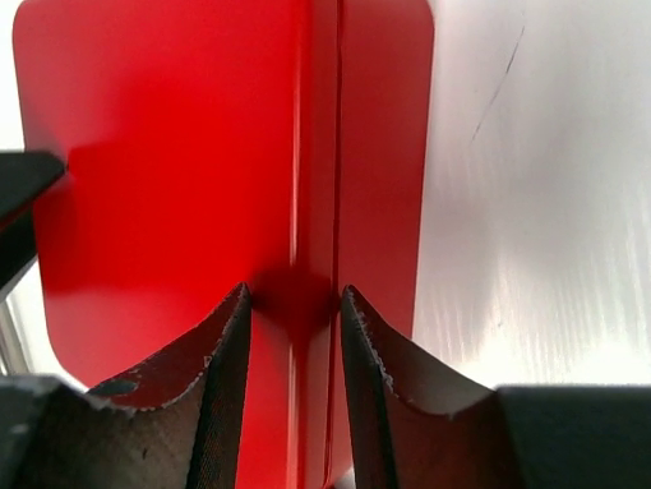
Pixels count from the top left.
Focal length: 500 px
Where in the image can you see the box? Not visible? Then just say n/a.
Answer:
(176, 125)
